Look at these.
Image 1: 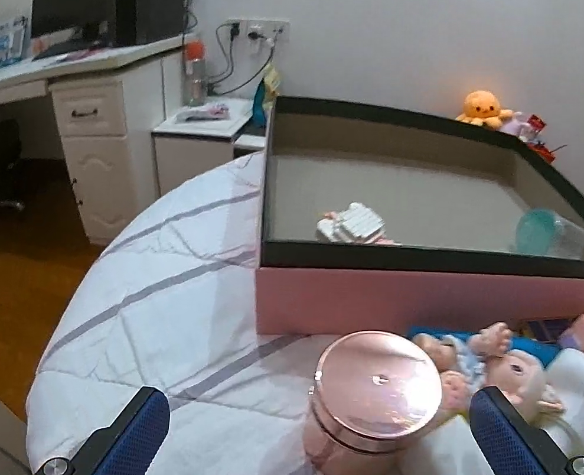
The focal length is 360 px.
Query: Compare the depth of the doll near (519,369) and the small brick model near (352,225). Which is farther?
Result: The small brick model.
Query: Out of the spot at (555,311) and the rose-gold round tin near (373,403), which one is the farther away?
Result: The spot at (555,311).
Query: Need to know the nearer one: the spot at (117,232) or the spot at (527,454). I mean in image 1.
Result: The spot at (527,454).
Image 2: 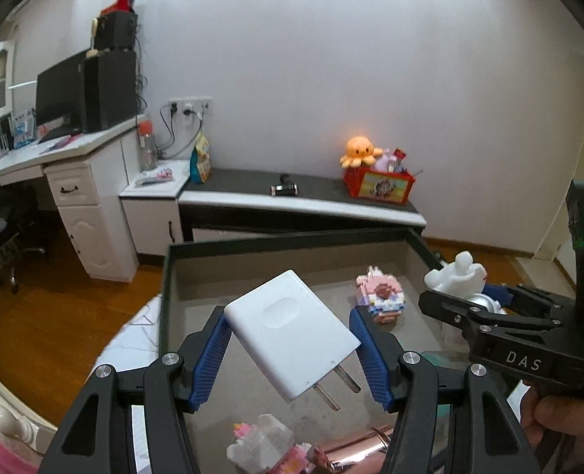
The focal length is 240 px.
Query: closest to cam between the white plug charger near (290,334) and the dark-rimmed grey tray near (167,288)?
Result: The white plug charger.
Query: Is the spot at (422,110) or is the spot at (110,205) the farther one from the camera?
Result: The spot at (422,110).
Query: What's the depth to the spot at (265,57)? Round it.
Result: 92 cm.
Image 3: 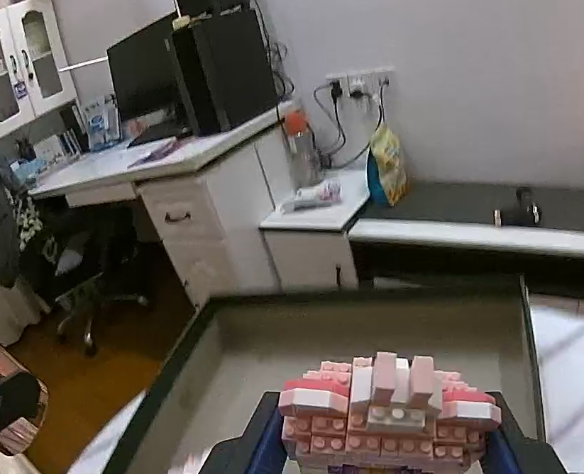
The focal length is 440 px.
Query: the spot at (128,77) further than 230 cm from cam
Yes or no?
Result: No.
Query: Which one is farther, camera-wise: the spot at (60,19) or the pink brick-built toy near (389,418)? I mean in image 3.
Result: The spot at (60,19).
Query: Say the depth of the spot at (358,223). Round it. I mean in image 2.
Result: 105 cm.
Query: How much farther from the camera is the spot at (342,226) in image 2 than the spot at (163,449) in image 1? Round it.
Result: 94 cm.
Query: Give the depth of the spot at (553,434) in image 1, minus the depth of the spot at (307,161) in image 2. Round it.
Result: -115 cm.
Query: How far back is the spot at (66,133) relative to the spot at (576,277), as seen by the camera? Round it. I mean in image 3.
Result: 141 cm.
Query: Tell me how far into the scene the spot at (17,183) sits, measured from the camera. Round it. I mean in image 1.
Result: 162 cm.
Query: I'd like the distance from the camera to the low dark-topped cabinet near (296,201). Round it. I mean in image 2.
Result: 104 cm.
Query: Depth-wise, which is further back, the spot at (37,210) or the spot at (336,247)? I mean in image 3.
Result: The spot at (37,210).
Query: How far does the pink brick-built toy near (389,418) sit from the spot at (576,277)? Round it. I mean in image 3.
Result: 106 cm.
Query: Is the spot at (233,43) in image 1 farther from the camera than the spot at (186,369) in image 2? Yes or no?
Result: Yes.
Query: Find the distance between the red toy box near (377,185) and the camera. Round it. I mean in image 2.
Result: 113 cm.
